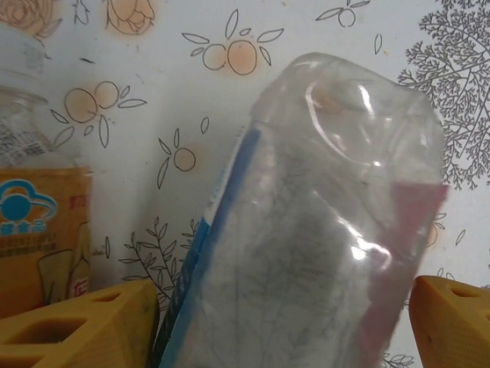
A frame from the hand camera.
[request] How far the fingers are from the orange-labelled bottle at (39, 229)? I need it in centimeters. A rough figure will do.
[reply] 6 cm
